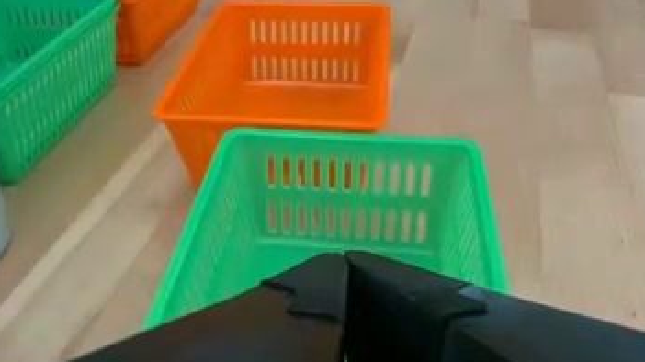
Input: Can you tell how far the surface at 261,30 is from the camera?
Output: roughly 41.5 centimeters
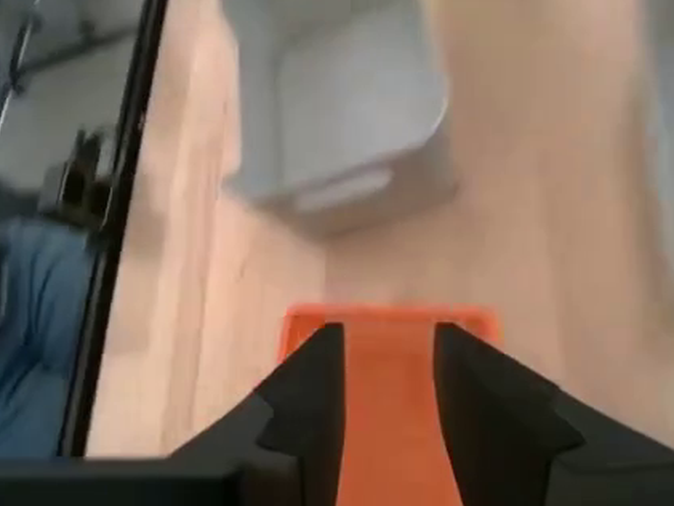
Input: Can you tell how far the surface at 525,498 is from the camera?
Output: roughly 6.4 centimeters
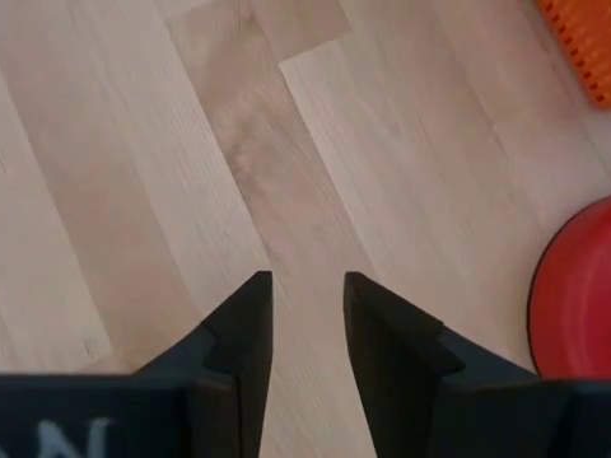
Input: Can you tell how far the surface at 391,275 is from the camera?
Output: roughly 21.7 centimeters
